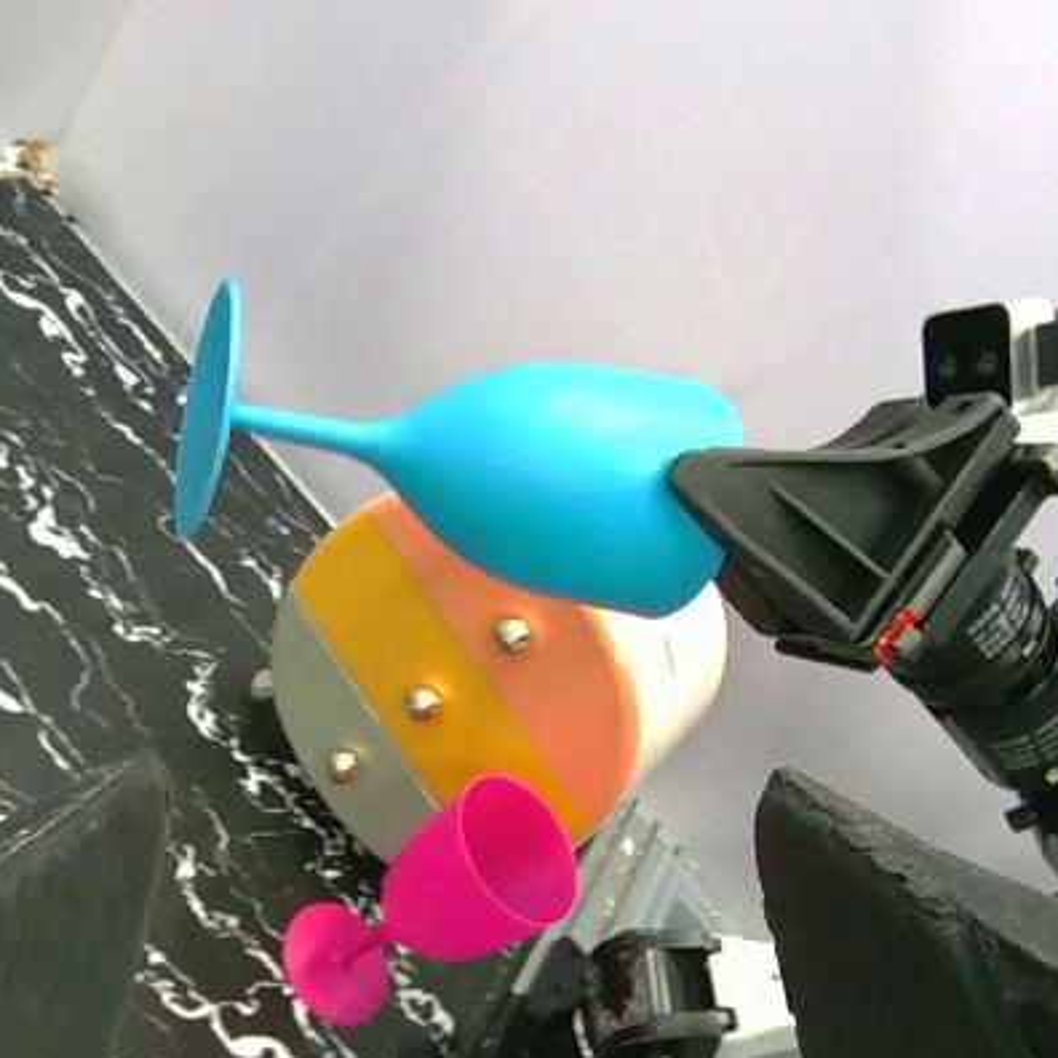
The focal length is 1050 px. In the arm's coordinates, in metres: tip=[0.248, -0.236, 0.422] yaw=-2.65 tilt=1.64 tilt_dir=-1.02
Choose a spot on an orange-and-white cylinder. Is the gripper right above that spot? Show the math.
Orange-and-white cylinder: pixel (514, 682)
Where the gripper would land: left of the image
Offset right in the image: about 0.211 m
Offset up in the image: about 0.300 m
Image right, in the arm's axes = (cos(yaw), sin(yaw)) = (cos(-2.65), sin(-2.65)) = (-0.882, -0.472)
Image up, in the arm's axes = (-sin(yaw), cos(yaw)) = (0.472, -0.882)
Move = offset right * image right + offset up * image up = 0.211 * (-0.882, -0.472) + 0.300 * (0.472, -0.882) = (-0.045, -0.364) m
Target = tip + move = (0.248, -0.236) + (-0.045, -0.364) = (0.203, -0.600) m
Length of the move = sqrt((-0.045)^2 + (-0.364)^2) = 0.367 m
Lined up (within 0.02 m)? 0.367 >= 0.02, so no
